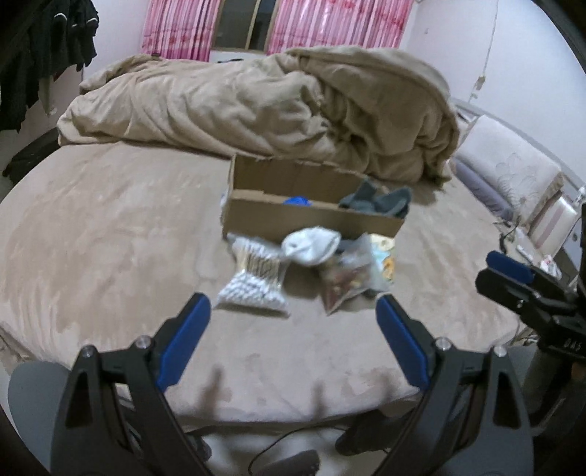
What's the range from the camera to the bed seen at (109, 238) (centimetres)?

I'd estimate 22.6cm.

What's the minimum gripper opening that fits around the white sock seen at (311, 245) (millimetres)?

It measures about 49mm.

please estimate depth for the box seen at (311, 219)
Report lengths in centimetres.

Looks like 27.0cm.

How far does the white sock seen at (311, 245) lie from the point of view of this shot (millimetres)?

Estimated at 211mm.

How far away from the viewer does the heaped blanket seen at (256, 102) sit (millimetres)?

That's 398mm.

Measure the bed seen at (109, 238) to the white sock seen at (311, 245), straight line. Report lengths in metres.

About 0.260m.

